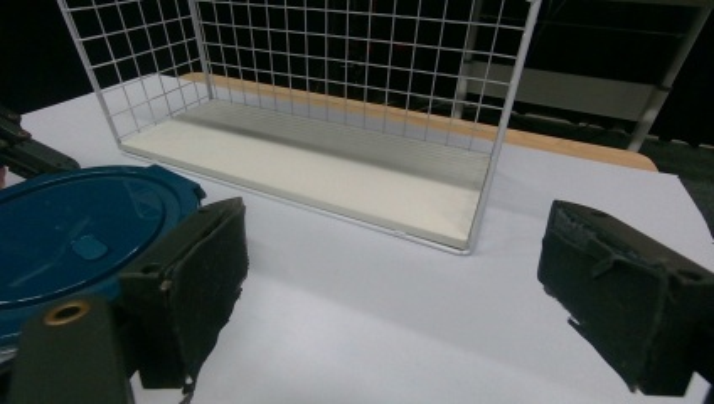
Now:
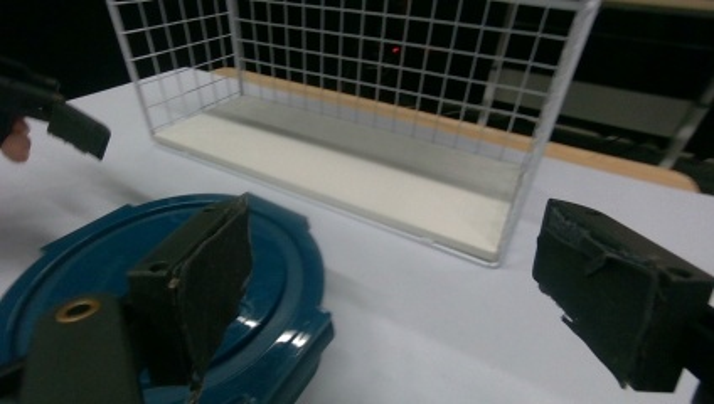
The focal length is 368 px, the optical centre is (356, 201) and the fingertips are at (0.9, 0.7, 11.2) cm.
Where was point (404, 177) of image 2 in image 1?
[376, 172]
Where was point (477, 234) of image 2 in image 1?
[448, 224]
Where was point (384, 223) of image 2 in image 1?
[357, 218]
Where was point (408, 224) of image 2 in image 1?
[380, 218]
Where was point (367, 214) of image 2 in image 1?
[340, 210]
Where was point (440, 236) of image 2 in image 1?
[412, 228]
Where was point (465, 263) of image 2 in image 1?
[437, 252]
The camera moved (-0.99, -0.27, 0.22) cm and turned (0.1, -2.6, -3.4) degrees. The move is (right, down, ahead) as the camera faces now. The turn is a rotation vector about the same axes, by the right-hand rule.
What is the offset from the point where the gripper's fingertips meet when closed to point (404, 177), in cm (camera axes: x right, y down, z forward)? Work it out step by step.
Match in image 1: (376, 172)
Lens distortion: small
With the camera's turn undone = (376, 172) rotated by (-0.1, 2.6, 3.4) degrees = (394, 174)
Parallax in x = 394 − 404 = -10 px
Pixels from centre = 394 − 356 = 38 px
Depth = (focal length × move right − pixels from centre × move ahead) / parallax = (368 × (-0.99) − 38 × 0.22) / (-10) = (-364.32 − 8.36) / (-10) = -372.68 / (-10) = 37.3 cm
Right of the camera = (x − centre x) × depth / focal length = (404 − 356) × 37.3 / 368 = 4.9 cm
Down from the camera = (y − centre y) × depth / focal length = (177 − 201) × 37.3 / 368 = -2.4 cm
Offset = (right, down, depth) − fingertips = (4.9, -2.4, 37.3) − (0.9, 0.7, 11.2) = (4.0, -3.1, 26.1) cm
Between the fingers? no
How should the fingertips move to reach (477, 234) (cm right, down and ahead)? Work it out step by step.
Match in image 1: (448, 224)
Lens distortion: small
With the camera's turn undone = (448, 224) rotated by (-0.1, 2.6, 3.4) degrees = (464, 231)
Parallax in x = 464 − 477 = -13 px
Pixels from centre = 464 − 356 = 108 px
Depth = (focal length × move right − pixels from centre × move ahead) / parallax = (368 × (-0.99) − 108 × 0.22) / (-13) = (-364.32 − 23.76) / (-13) = -388.08 / (-13) = 29.9 cm
Right of the camera = (x − centre x) × depth / focal length = (477 − 356) × 29.9 / 368 = 9.8 cm
Down from the camera = (y − centre y) × depth / focal length = (234 − 201) × 29.9 / 368 = 2.7 cm
Offset = (right, down, depth) − fingertips = (9.8, 2.7, 29.9) − (0.9, 0.7, 11.2) = (8.9, 2.0, 18.7) cm
Between the fingers? no
